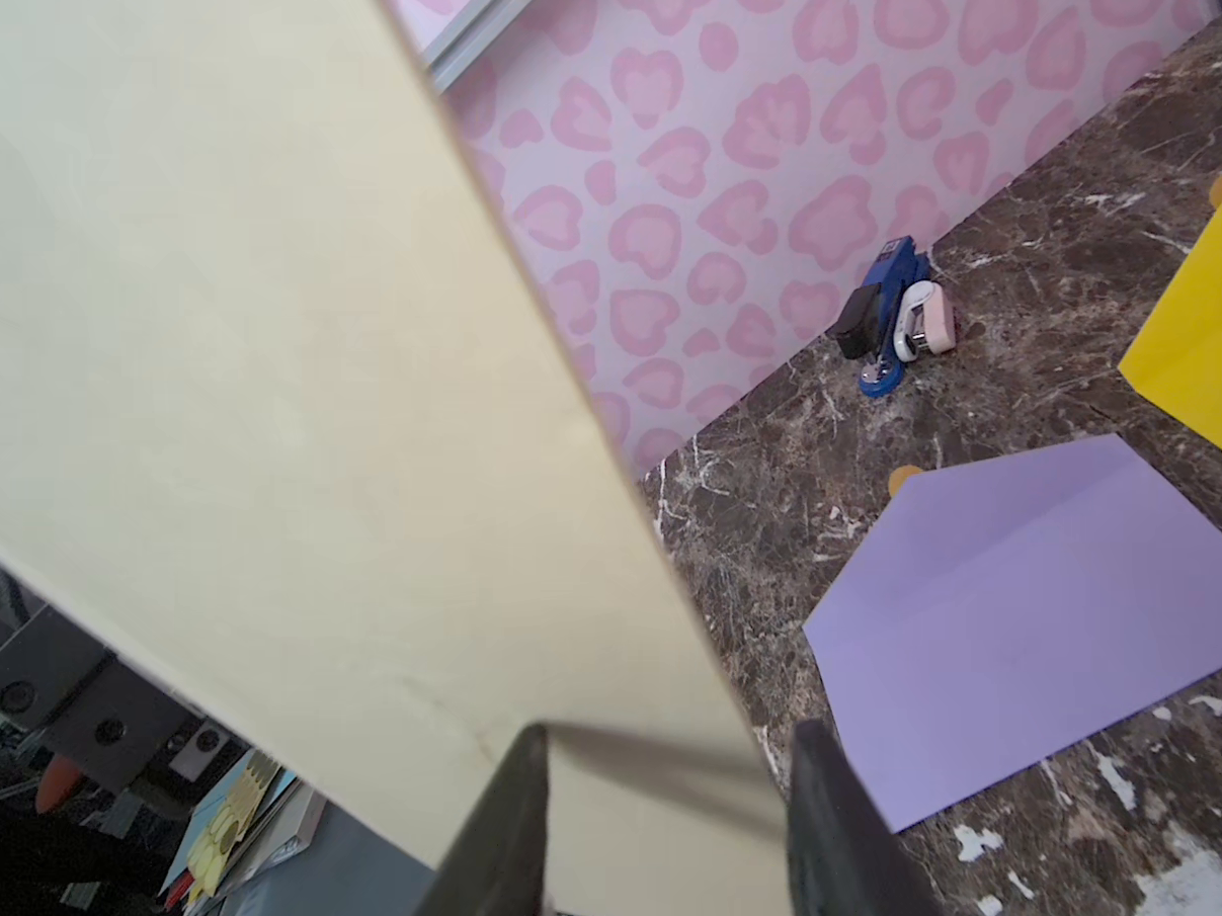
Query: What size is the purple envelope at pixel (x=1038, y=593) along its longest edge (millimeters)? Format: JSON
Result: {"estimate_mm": 219}
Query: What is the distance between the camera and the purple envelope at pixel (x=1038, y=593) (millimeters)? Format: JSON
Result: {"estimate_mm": 375}
